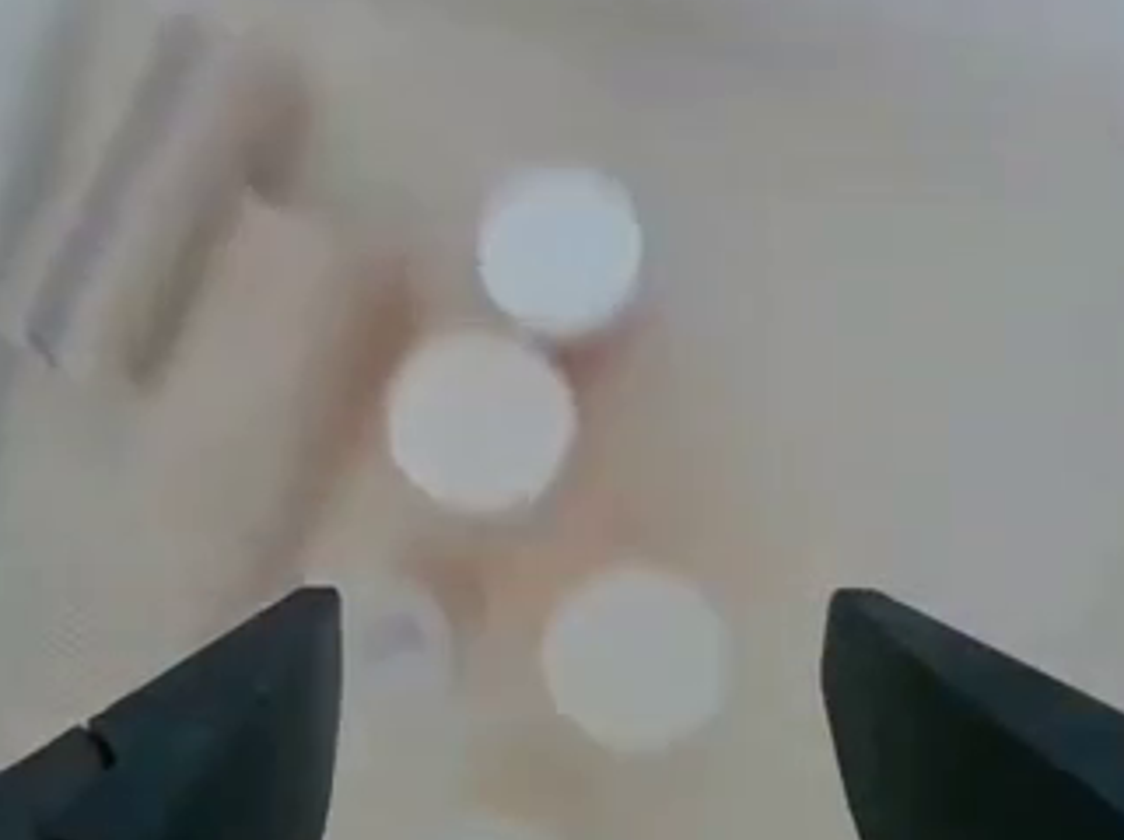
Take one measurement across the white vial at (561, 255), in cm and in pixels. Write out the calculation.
Physical size ≈ 3.8 cm
Edge pixels: (481, 255), (642, 255)
Apparent size = 642 - 481 = 161 px
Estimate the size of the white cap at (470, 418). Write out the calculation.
Physical size ≈ 4.8 cm
Edge pixels: (393, 380), (562, 464)
Apparent size = sqrt((562 - 393)^2 + (464 - 380)^2) = 189 px
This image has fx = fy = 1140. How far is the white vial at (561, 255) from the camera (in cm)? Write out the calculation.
Depth = focal length * physical size / apparent size = 1140 * 3.8 / 161 = 26.9 cm
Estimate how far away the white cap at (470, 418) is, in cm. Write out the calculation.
Depth = focal length * physical size / apparent size = 1140 * 4.8 / 189 = 29.0 cm
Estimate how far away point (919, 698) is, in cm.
8.4
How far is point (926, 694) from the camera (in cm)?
8.3
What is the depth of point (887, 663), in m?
0.089
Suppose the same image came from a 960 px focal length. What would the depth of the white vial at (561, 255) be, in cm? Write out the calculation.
Depth = focal length * physical size / apparent size = 960 * 3.8 / 161 = 22.7 cm
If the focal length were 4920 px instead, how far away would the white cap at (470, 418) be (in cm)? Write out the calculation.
Depth = focal length * physical size / apparent size = 4920 * 4.8 / 189 = 125.0 cm
